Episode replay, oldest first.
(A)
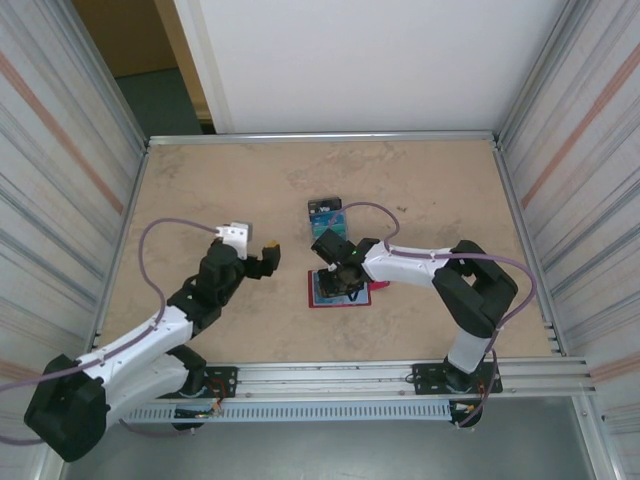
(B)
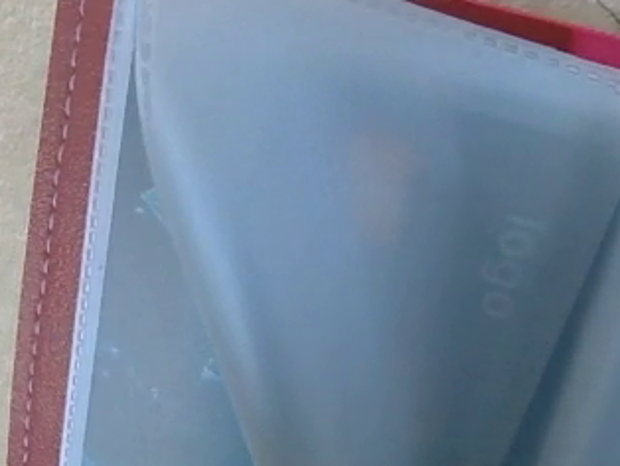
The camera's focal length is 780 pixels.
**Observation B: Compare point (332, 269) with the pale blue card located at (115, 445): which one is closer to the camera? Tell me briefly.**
Point (332, 269), by the look of it.

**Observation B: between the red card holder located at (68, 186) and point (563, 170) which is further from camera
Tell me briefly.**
The red card holder located at (68, 186), I'd say.

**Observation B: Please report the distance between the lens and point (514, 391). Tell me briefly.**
8.8 centimeters or so.

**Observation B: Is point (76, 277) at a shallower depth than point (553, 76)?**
no

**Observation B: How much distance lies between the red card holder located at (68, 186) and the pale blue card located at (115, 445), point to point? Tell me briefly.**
About 3.6 centimeters apart.

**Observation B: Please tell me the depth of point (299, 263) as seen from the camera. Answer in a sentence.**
I'd say 8.2 centimeters.

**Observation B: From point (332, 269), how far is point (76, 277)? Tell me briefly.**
Best guess: 4.2 centimeters.

